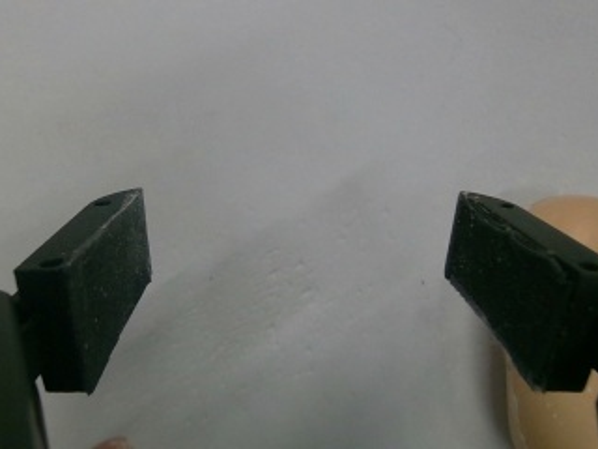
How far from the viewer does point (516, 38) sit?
7.38 inches

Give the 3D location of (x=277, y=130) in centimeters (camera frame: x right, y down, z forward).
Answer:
(-0.8, -3.6, 15.4)

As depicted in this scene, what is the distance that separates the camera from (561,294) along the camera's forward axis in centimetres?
7.2

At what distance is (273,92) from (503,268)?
0.108 m

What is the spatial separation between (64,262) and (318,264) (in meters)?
0.086

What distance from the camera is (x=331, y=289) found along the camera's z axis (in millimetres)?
136

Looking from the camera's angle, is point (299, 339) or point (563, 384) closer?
point (563, 384)

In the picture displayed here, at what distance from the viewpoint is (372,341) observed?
0.435 feet

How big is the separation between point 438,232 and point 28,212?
0.141m

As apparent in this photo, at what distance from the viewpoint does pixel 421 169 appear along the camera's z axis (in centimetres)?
15.7

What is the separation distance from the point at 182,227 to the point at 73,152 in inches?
1.90

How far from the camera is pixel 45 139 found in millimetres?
138

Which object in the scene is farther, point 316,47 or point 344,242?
point 316,47

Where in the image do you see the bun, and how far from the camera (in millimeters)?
(595,232), 141 millimeters

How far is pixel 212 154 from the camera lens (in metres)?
0.146

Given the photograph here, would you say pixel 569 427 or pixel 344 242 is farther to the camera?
pixel 344 242

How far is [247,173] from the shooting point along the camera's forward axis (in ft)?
0.478

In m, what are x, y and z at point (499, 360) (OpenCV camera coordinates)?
(0.066, 0.045, 0.137)
